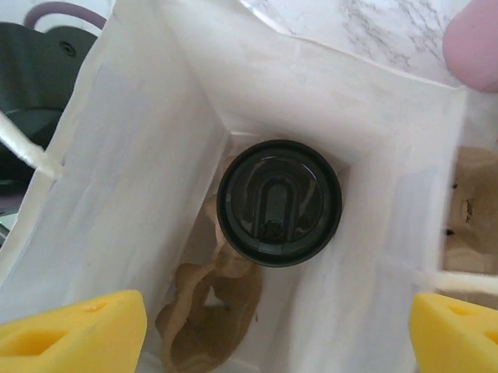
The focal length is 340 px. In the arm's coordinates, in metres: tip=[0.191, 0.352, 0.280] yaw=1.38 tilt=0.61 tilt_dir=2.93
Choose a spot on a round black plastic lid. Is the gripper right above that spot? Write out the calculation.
Round black plastic lid: at (280, 202)
Spot straight below the gripper: (274, 264)
Error right in the image ~ 0.003 m
Error up in the image ~ 0.039 m
Image right, in the arm's axes = (cos(yaw), sin(yaw)) = (cos(1.38), sin(1.38)) = (0.190, 0.982)
Image up, in the arm's axes = (-sin(yaw), cos(yaw)) = (-0.982, 0.190)
Move = error right * image right + error up * image up = 0.003 * (0.190, 0.982) + 0.039 * (-0.982, 0.190) = (-0.038, 0.010) m
New position = tip + move = (0.191, 0.352) + (-0.038, 0.010) = (0.153, 0.362) m
Distance to move = sqrt((-0.038)**2 + 0.010**2) = 0.039 m
Lined up (within 0.02 m)? 0.039 >= 0.02, so no
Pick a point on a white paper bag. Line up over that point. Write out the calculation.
White paper bag: at (187, 80)
Spot straight below the gripper: (274, 264)
Error right in the image ~ -0.048 m
Error up in the image ~ 0.100 m
Image right, in the arm's axes = (cos(yaw), sin(yaw)) = (cos(1.38), sin(1.38)) = (0.190, 0.982)
Image up, in the arm's axes = (-sin(yaw), cos(yaw)) = (-0.982, 0.190)
Move = error right * image right + error up * image up = -0.048 * (0.190, 0.982) + 0.100 * (-0.982, 0.190) = (-0.107, -0.028) m
New position = tip + move = (0.191, 0.352) + (-0.107, -0.028) = (0.084, 0.324) m
Distance to move = sqrt((-0.107)**2 + (-0.028)**2) = 0.111 m
Already lined up (within 0.02 m)? 0.111 >= 0.02, so no
